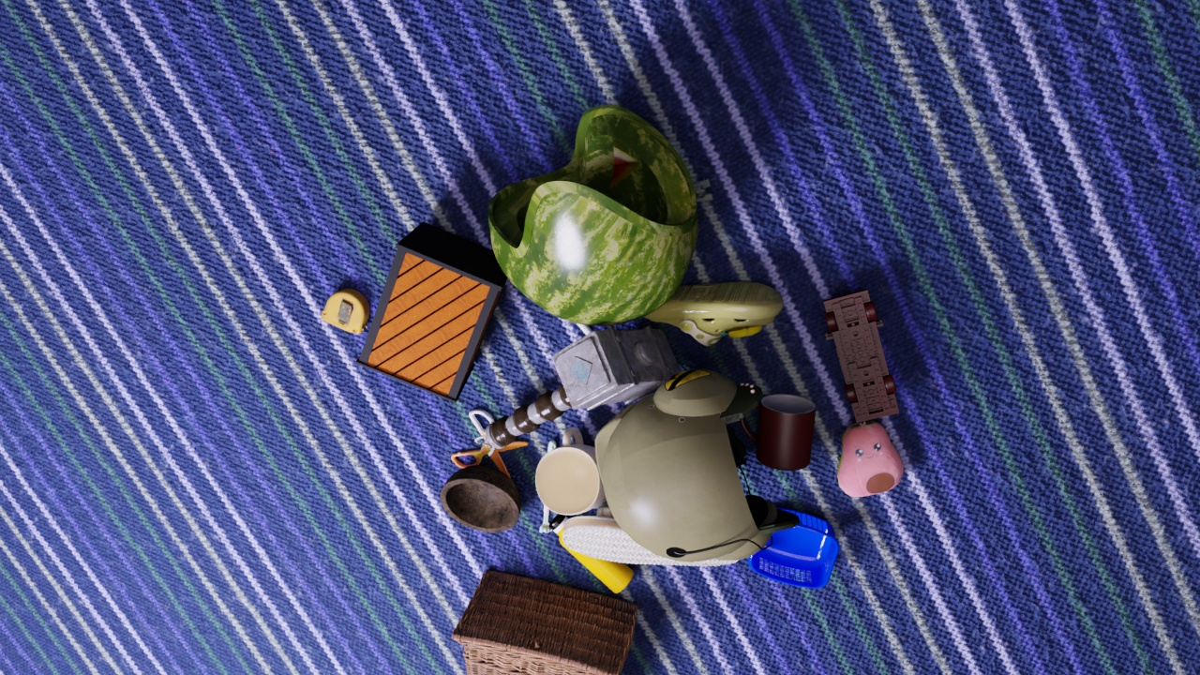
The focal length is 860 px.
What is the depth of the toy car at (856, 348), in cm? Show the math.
Edges: (845, 295), (877, 419)
Actual size parallel to the image plane ≈ 16.7 cm
Size in the image = √((877 - 845)² + (419 - 295)²) = 128 px
Depth = focal length × actual size / size in the image = 860 × 16.7 / 128 = 112.2 cm
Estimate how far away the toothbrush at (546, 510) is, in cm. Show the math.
Edges: (548, 442), (543, 534)
Actual size parallel to the image plane ≈ 13.8 cm
Size in the image = √((548 - 543)² + (534 - 442)²) = 92 px
Depth = focal length × actual size / size in the image = 860 × 13.8 / 92 = 129.0 cm
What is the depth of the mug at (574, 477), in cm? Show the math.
Edges: (570, 427), (570, 516)
Actual size parallel to the image plane ≈ 12.6 cm
Size in the image = 516 - 427 = 89 px
Depth = focal length × actual size / size in the image = 860 × 12.6 / 89 = 121.8 cm
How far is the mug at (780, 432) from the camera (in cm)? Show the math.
Edges: (780, 394), (780, 470)
Actual size parallel to the image plane ≈ 10.4 cm
Size in the image = 470 - 394 = 76 px
Depth = focal length × actual size / size in the image = 860 × 10.4 / 76 = 117.7 cm
